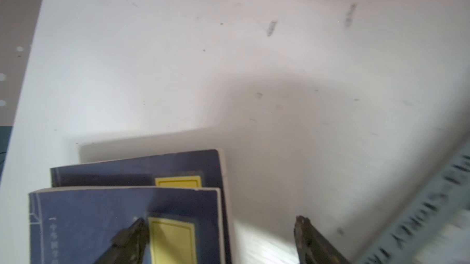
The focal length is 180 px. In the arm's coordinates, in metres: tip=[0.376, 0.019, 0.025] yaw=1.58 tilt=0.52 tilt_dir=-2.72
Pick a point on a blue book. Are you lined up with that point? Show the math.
Blue book: pixel (91, 229)
Going straight down, the gripper lands at: (218, 225)
Offset right in the image ≈ -0.078 m
Offset up in the image ≈ -0.008 m
Image right, in the arm's axes = (cos(yaw), sin(yaw)) = (cos(1.58), sin(1.58)) = (-0.009, 1.000)
Image up, in the arm's axes = (-sin(yaw), cos(yaw)) = (-1.000, -0.009)
Move = offset right * image right + offset up * image up = -0.078 * (-0.009, 1.000) + (-0.008) * (-1.000, -0.009) = (0.009, -0.078) m
Target = tip + move = (0.376, 0.019) + (0.009, -0.078) = (0.385, -0.059) m
Length of the move = sqrt(0.009^2 + (-0.078)^2) = 0.079 m
Lined up (within 0.02 m)? 0.079 >= 0.02, so no
